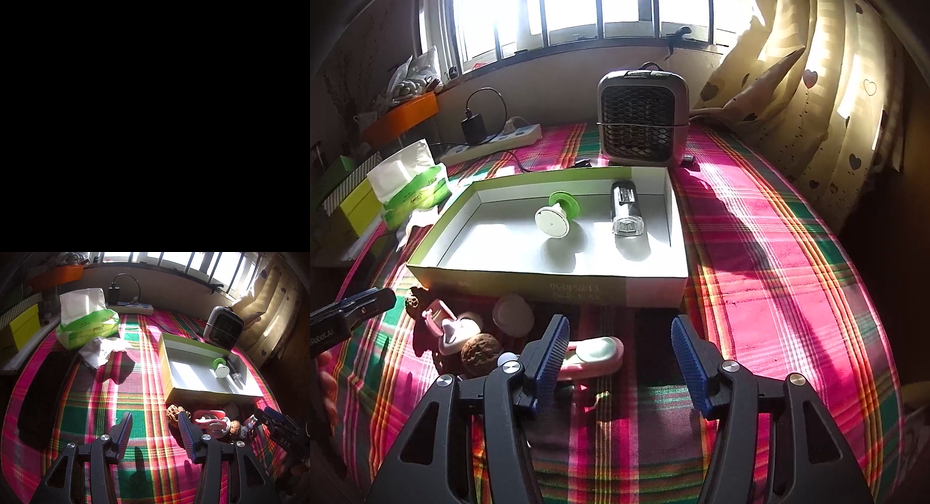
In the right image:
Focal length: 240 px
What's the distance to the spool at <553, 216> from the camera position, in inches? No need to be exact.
About 7 in.
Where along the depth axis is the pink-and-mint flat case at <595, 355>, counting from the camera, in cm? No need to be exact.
12 cm from the camera.
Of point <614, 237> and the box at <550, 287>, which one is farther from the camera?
Point <614, 237> lies farther out.
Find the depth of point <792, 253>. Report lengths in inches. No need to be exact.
7 in, roughly.
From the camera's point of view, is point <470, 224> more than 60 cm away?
No
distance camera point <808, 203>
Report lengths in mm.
It's about 249 mm away.
